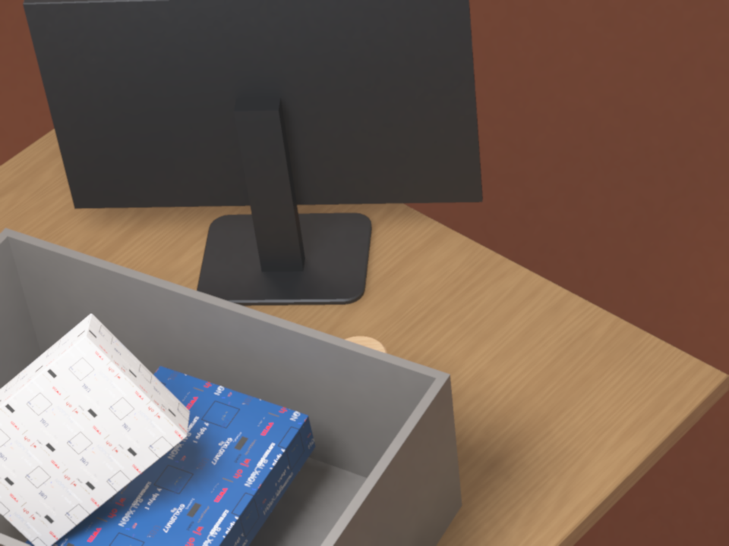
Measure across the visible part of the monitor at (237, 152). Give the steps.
Real span: about 52.8 cm
Edges: (61, 152), (479, 152)
Apparent span = 479 - 61 = 418 px
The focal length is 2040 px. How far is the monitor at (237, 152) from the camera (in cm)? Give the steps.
Distance from the camera = focal length * real span / apparent span = 2040 * 52.8 / 418 = 257.7 cm
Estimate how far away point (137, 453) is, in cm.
216.0
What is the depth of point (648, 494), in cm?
329.2
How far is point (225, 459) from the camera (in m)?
2.261
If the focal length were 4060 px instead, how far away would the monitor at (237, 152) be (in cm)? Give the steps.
Distance from the camera = focal length * real span / apparent span = 4060 * 52.8 / 418 = 512.8 cm
